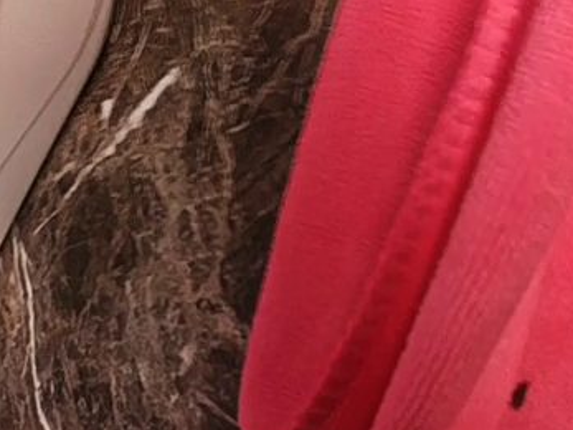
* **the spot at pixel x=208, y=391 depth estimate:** 7.6 inches.
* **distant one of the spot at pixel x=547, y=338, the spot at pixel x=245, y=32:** The spot at pixel x=245, y=32.
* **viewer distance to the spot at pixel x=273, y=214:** 6.7 inches.
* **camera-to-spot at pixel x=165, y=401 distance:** 8.1 inches.
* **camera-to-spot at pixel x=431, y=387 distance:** 3.6 inches.
